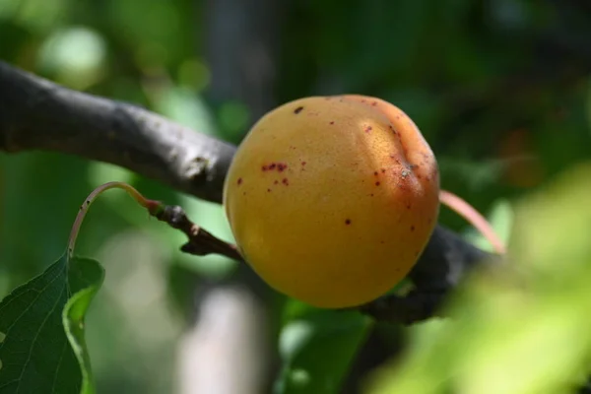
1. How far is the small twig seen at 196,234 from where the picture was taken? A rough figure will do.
About 265mm.
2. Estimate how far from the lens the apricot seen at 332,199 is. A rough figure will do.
About 243mm.
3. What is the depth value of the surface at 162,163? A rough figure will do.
About 283mm.
